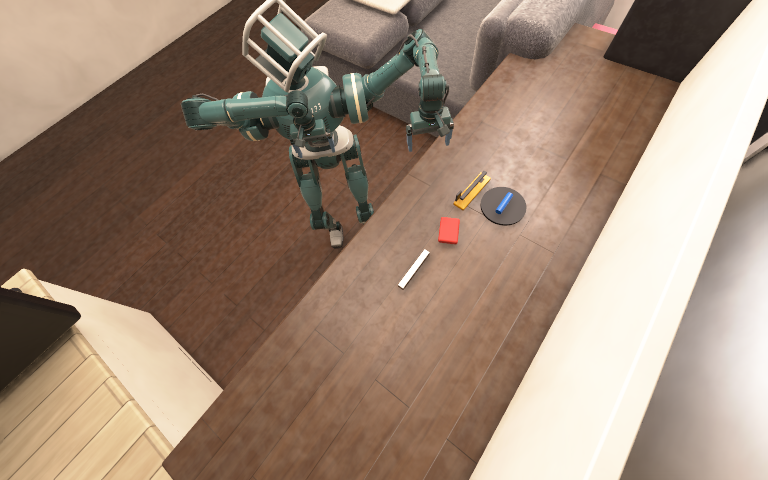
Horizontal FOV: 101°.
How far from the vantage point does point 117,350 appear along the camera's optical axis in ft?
4.911

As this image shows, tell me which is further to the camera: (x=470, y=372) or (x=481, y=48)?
(x=481, y=48)

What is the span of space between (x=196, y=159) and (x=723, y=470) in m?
3.660

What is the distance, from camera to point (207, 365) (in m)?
2.038

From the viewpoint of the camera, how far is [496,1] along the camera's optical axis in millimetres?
2782

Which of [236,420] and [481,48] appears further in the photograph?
[481,48]

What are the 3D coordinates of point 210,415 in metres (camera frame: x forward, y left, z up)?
(1.065, 0.582, -0.589)

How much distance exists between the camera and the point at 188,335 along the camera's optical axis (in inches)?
84.00

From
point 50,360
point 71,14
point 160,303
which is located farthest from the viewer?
point 71,14

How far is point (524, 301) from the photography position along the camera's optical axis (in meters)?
1.139

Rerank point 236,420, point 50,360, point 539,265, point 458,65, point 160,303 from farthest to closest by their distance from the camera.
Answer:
point 458,65, point 160,303, point 50,360, point 539,265, point 236,420

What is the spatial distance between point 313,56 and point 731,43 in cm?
144.9

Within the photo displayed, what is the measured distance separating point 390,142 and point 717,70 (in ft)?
6.485

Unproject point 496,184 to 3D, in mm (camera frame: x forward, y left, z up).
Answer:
(1361, -482, 238)

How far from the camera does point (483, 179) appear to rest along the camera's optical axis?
1.359 m

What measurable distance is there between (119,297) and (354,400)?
220.9 cm

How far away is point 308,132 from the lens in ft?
3.389

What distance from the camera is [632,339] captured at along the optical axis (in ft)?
1.832

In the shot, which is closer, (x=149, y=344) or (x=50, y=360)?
(x=50, y=360)

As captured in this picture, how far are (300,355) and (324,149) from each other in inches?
36.95

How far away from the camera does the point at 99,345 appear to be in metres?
1.428

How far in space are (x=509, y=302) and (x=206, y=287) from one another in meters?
2.065

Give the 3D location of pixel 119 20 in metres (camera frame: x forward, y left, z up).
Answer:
(3.183, 2.651, 2.200)
